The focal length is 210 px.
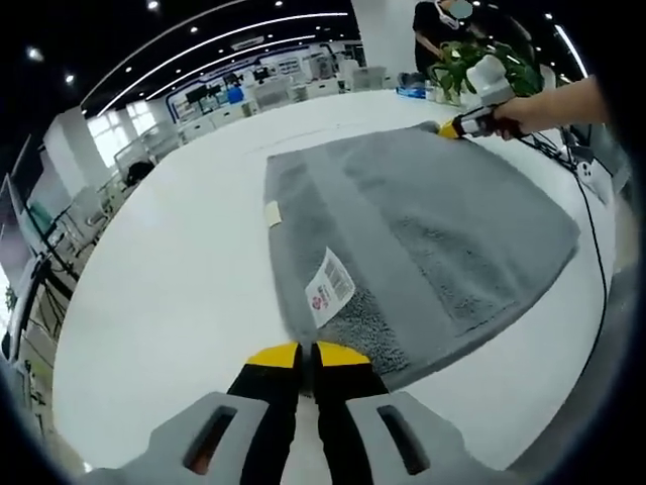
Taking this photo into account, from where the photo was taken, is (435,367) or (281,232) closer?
(435,367)

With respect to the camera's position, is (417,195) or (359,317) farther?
(417,195)

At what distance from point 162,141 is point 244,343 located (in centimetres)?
294.7

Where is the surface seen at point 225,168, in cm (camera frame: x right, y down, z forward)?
(-18.5, -15.6, 38.2)

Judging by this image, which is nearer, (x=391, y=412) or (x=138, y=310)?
(x=391, y=412)

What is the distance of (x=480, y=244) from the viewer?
0.141 metres

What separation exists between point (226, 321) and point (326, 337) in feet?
0.270

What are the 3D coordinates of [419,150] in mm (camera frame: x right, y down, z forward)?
(150, -142, 270)

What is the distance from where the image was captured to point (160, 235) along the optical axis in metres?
0.263

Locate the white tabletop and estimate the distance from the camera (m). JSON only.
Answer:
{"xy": [172, 293], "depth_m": 0.179}

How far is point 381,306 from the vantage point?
12.6cm

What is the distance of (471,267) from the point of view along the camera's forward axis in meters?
0.133

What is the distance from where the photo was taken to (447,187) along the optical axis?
0.200m

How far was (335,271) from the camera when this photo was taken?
0.134 meters

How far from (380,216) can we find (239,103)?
275.2 cm

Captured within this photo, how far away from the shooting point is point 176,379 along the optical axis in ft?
0.383

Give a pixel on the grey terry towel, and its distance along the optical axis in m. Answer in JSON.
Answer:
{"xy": [424, 236], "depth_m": 0.162}

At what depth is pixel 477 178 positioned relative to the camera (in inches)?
8.04

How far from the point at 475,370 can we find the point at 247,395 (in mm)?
130
